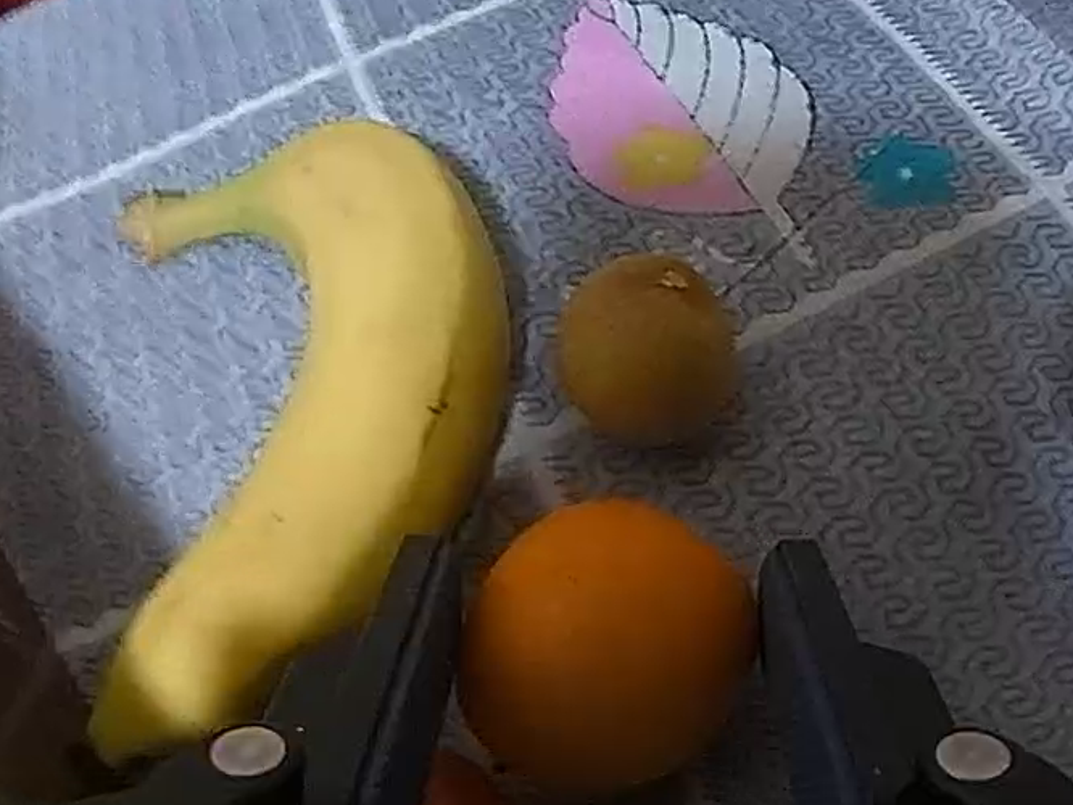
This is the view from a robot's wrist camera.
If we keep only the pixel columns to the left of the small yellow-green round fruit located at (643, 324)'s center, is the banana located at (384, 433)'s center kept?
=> Yes.
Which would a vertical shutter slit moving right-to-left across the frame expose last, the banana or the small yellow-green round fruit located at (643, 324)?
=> The banana.
